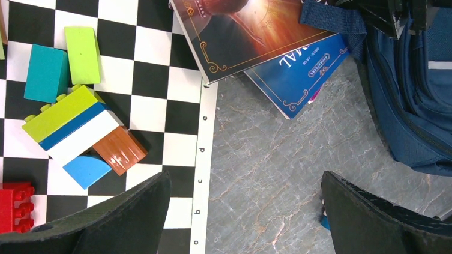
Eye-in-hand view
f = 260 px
Q: Does the TCP fall short of the chessboard at (154, 93) after 30 centimetres along its heading? Yes or no?
A: no
Q: Tell me the sideways offset of the blue book at (289, 77) relative to the end effector. Report lengths in centimeters. No need to be exact.
A: 5 to the right
Q: need to line the fingers up with the chessboard at (154, 93), which way, left or right?
A: left
Q: How big is the gap between the gripper tips and the bag at (433, 69)? Report lengths in centimeters. No need to be exact. Number only.
A: 30
Q: Determine if the end effector, advanced 30 centimetres along its pointing direction, would still be short of the blue book at (289, 77). Yes or no?
A: no
